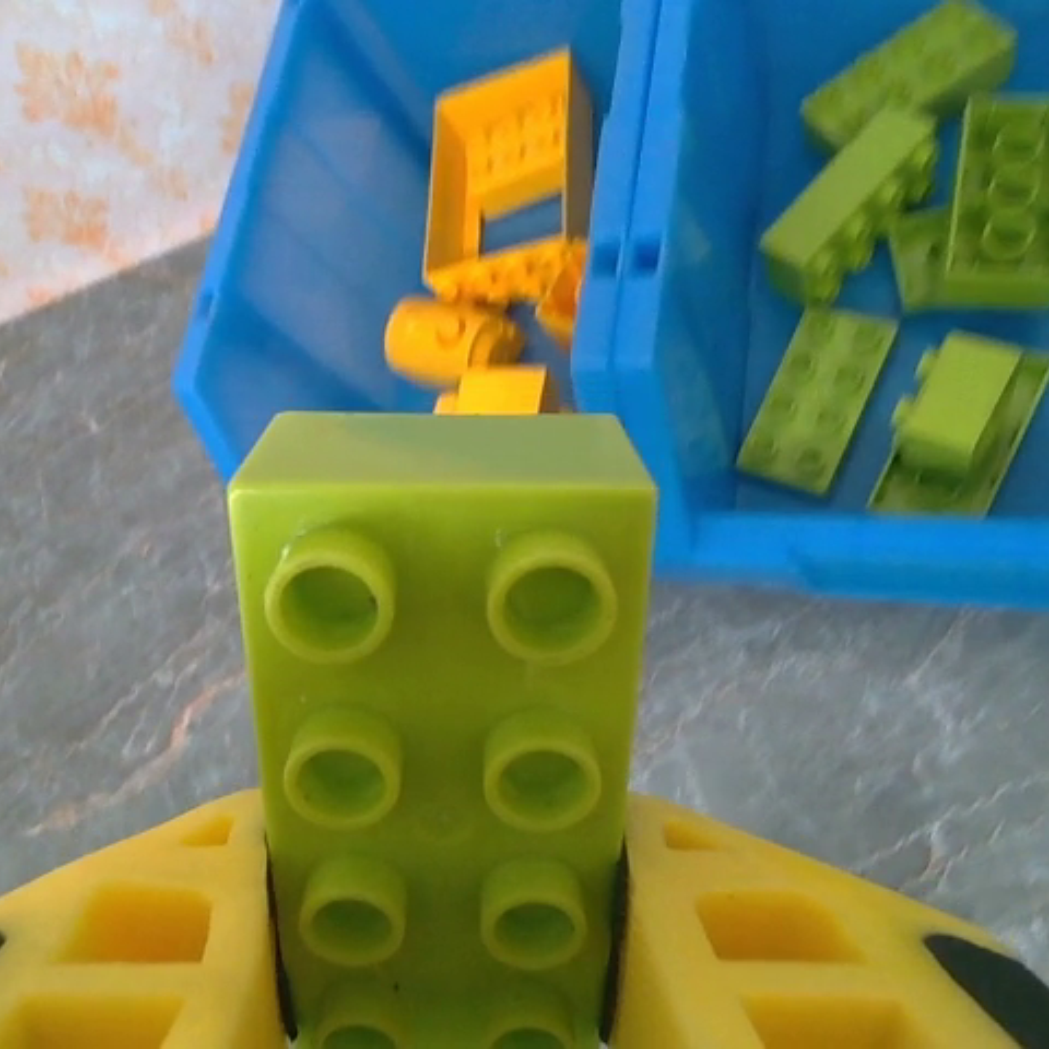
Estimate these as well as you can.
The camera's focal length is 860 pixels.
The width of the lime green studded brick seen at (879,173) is 0.029m.
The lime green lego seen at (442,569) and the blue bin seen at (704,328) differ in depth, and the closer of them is the lime green lego.
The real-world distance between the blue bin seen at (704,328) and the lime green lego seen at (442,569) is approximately 0.214m.
